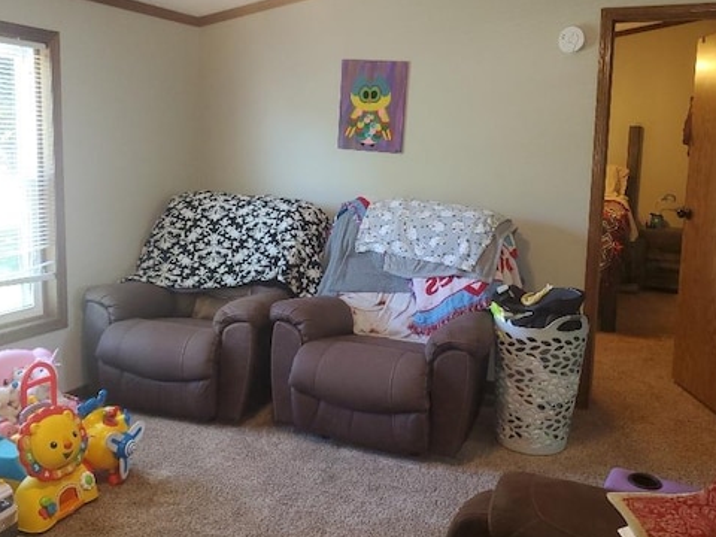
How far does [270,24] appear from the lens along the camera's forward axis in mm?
4056

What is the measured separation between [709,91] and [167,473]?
336cm

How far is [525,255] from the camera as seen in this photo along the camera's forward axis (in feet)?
11.9

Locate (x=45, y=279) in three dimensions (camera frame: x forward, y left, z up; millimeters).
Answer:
(3451, 1557, -53)

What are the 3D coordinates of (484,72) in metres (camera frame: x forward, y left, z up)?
(3.59, -0.68, 1.05)

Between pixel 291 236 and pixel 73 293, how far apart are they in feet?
3.83

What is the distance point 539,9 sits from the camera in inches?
135

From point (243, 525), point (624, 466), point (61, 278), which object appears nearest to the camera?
point (243, 525)

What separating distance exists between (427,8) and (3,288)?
2.61 m

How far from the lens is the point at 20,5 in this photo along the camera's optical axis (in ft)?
10.4

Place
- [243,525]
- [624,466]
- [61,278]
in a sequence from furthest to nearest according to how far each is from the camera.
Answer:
[61,278]
[624,466]
[243,525]

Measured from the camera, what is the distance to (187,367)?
3.19m

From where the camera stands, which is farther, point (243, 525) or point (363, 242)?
point (363, 242)

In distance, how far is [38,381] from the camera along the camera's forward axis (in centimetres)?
292

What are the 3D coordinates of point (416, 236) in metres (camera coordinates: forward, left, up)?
(3.48, -0.30, 0.17)

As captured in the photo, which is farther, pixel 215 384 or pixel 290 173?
pixel 290 173

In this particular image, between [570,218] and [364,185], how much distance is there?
3.85ft

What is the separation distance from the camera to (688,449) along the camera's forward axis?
314cm

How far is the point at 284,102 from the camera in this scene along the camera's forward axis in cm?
408

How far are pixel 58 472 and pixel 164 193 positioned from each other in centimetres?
206

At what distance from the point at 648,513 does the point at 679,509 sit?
8 cm

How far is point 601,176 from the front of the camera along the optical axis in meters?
3.43
